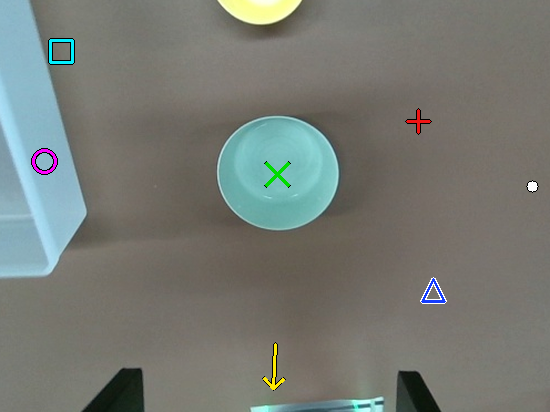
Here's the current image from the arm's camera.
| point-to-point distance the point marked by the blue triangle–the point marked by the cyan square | 20 in |
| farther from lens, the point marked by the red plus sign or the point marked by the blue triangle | the point marked by the blue triangle |
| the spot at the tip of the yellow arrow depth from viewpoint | 25 in |
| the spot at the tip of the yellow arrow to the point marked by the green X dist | 13 in |
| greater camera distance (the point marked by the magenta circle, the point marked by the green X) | the point marked by the green X |
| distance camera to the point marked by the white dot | 19 in |
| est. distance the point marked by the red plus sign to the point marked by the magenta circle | 15 in |
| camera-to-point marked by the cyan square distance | 17 in |
